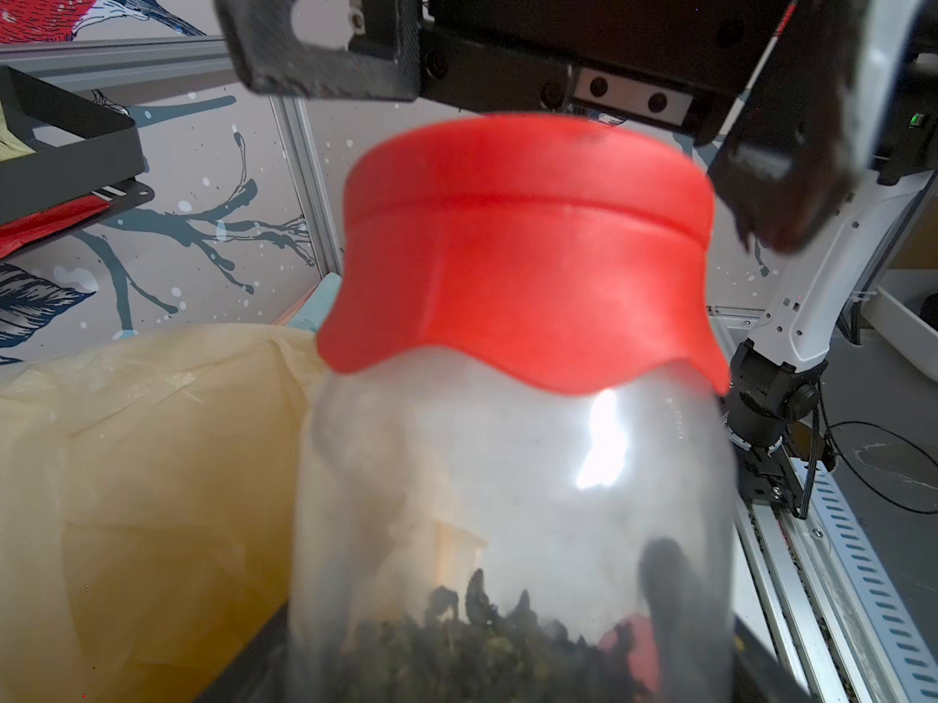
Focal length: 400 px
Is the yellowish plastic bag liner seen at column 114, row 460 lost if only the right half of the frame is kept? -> yes
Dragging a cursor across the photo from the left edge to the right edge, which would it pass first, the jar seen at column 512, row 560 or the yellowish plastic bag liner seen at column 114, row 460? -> the yellowish plastic bag liner
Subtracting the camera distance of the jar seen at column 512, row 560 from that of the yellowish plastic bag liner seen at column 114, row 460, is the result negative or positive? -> positive
